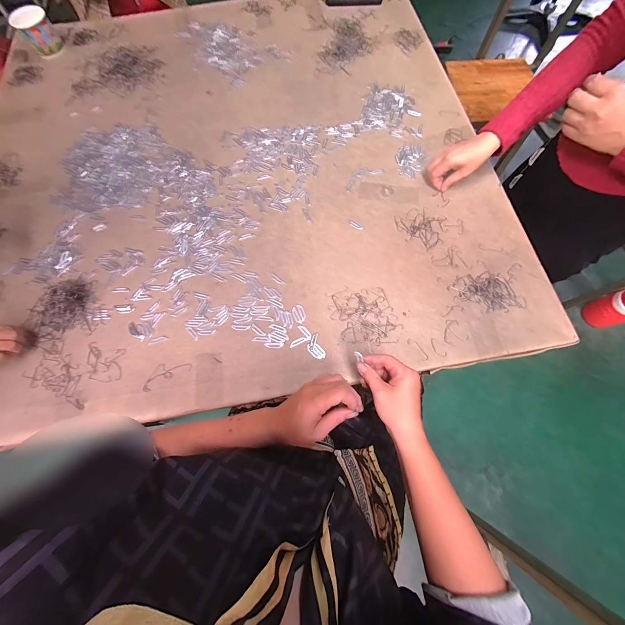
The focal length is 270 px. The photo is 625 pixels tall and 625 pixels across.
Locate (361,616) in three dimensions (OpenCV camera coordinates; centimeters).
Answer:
(4.2, 26.1, 23.1)

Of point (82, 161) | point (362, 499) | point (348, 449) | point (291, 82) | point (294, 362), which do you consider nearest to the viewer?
point (362, 499)

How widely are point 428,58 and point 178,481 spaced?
109.4cm

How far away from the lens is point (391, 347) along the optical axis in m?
0.49

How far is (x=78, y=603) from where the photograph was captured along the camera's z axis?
156 mm

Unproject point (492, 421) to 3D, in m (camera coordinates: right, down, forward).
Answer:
(0.786, 0.478, 1.178)

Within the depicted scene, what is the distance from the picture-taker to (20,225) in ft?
1.95

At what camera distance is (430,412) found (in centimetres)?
122.4

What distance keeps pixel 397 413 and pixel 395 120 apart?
0.70m

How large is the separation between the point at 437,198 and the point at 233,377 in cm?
56.5

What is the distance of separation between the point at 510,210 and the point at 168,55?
3.411ft

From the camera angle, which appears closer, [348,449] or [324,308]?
[348,449]

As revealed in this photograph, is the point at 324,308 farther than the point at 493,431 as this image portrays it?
No

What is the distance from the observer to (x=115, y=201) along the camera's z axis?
61.2 centimetres

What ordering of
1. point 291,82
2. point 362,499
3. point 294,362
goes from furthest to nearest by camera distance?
point 291,82 > point 294,362 > point 362,499

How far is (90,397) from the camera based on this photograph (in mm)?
478

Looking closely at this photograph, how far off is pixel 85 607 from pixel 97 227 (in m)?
0.65

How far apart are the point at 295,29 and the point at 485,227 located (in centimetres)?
83.8

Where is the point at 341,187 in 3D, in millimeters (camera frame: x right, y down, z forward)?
(65, -283, 610)

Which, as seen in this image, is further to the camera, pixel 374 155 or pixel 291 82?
pixel 291 82

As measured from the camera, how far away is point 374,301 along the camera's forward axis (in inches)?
20.41

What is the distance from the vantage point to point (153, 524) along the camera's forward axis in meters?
0.22

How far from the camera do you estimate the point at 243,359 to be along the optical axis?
0.49 meters
